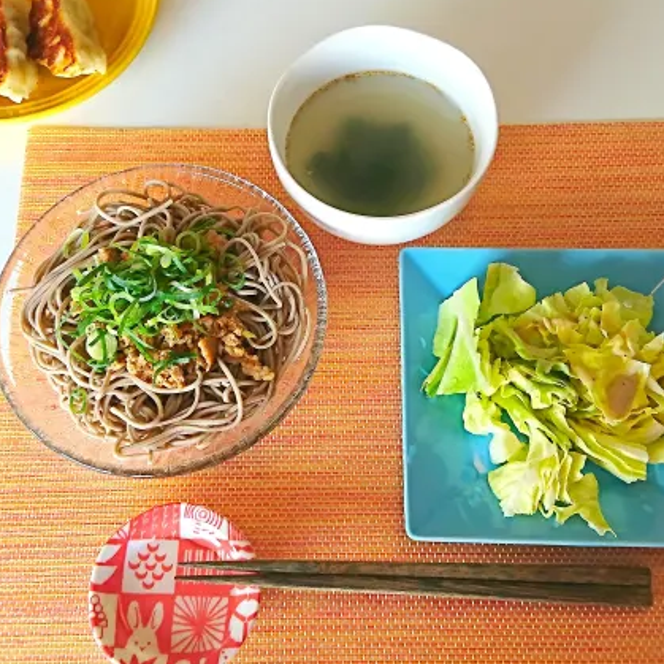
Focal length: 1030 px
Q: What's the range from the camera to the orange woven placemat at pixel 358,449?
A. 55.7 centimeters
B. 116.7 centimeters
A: A
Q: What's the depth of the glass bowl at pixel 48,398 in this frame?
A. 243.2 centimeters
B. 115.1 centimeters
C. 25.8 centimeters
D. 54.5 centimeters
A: D
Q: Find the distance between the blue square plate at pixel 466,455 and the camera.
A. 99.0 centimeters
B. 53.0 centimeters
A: B
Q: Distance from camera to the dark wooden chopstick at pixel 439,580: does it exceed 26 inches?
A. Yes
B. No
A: B
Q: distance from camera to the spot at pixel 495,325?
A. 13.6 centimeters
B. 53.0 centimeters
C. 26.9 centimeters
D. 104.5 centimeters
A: B
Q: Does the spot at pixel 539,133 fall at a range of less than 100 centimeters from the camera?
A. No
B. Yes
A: B
